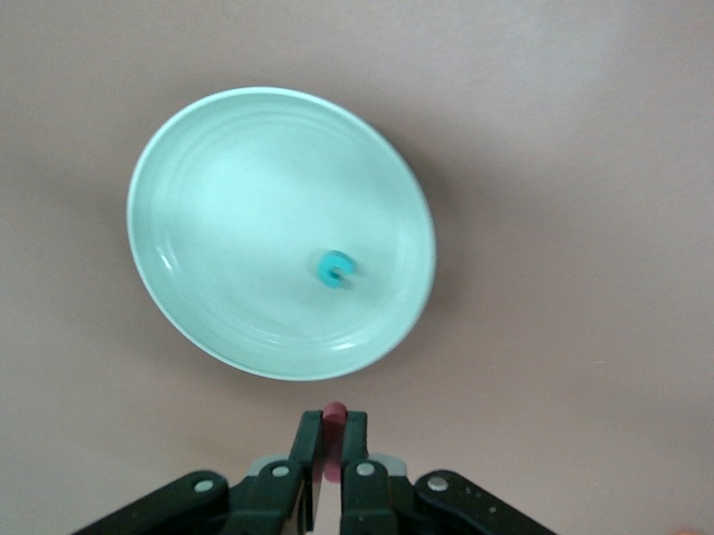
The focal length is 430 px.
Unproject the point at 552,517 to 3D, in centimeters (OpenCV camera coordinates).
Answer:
(16.9, 21.6, 37.7)

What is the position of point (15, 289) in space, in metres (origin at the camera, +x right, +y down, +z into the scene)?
(-0.274, 0.013, 0.340)

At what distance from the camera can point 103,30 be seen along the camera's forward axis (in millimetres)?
256

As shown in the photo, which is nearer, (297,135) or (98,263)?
(297,135)

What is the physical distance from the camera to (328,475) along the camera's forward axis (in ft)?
0.514

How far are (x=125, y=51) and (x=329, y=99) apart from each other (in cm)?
12.8

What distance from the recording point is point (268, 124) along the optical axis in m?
0.258

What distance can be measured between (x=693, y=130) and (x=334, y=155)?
207mm

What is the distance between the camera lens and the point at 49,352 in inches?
14.28

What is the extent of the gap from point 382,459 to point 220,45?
243 millimetres

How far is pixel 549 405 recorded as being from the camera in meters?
0.329

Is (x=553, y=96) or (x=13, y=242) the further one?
(x=13, y=242)

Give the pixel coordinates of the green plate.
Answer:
[180, 301]

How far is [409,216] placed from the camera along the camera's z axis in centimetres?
26.7

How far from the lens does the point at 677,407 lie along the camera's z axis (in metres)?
0.318

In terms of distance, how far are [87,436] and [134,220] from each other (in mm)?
252

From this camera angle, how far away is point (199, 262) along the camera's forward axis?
0.991ft

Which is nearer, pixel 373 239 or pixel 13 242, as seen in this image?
pixel 373 239
